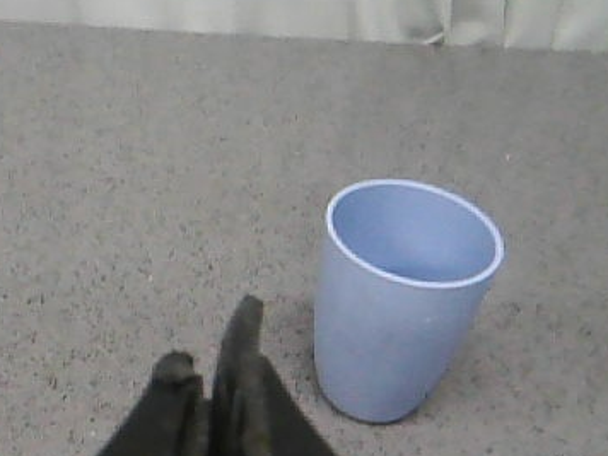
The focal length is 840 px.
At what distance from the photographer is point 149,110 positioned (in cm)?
63.7

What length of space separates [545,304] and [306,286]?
14.4 cm

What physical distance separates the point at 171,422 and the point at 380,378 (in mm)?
303

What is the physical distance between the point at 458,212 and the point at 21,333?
233 millimetres

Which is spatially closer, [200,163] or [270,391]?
[270,391]

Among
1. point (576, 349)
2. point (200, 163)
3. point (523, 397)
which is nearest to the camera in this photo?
point (523, 397)

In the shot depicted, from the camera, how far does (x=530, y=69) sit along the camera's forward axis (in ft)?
2.60

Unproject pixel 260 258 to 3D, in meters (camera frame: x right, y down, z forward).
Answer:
(-0.027, 0.019, 0.513)

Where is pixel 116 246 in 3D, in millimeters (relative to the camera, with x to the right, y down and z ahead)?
(-114, 11, 501)

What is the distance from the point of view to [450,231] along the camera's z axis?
41.2 centimetres

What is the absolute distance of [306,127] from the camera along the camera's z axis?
65.0cm

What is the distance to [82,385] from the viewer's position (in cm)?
41.3

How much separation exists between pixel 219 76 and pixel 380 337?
0.39 metres

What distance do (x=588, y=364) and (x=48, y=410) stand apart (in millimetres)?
293

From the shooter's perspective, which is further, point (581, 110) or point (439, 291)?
point (581, 110)

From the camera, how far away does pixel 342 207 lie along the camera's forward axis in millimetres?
394

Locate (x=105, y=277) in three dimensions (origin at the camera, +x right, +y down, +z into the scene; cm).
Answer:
(-11.6, 2.9, 47.9)

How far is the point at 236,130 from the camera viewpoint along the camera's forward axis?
0.63m

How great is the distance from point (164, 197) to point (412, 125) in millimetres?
226

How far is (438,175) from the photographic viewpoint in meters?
0.62

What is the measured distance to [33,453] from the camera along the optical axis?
37.7 cm

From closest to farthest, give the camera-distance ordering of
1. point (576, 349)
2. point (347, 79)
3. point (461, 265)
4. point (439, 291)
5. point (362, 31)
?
point (439, 291) < point (461, 265) < point (576, 349) < point (347, 79) < point (362, 31)
